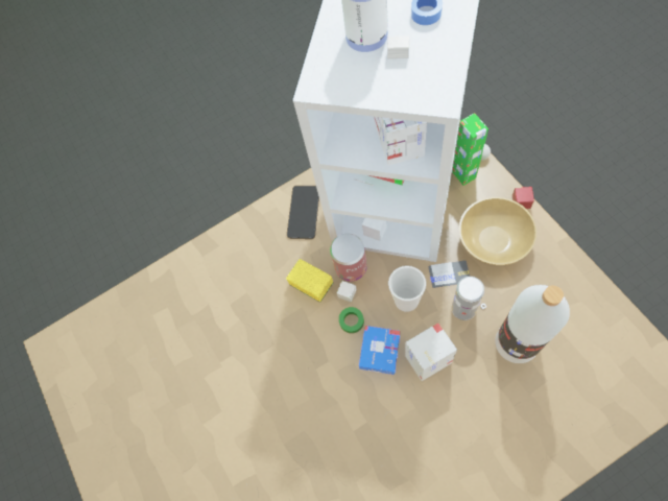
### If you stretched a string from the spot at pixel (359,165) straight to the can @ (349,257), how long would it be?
0.26 metres

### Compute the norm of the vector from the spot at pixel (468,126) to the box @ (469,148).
0.05 metres

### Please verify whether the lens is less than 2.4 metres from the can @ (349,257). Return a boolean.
True

